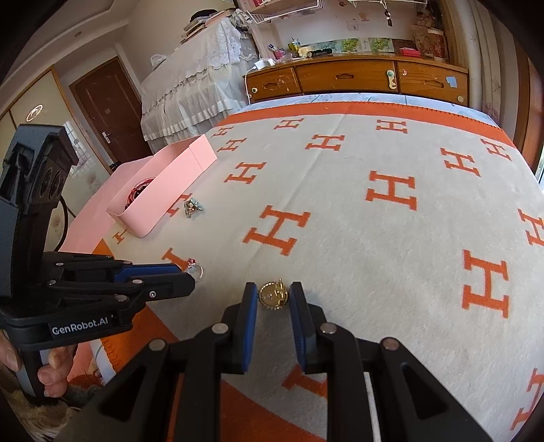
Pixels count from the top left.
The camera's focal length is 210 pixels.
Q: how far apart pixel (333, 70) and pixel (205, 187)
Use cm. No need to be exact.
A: 90
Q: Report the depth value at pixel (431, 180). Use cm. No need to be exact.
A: 15
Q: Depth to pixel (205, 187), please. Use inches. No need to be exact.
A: 10
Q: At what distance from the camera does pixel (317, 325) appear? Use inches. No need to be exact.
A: 3
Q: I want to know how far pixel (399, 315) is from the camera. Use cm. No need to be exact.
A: 10
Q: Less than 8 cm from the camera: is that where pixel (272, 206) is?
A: No
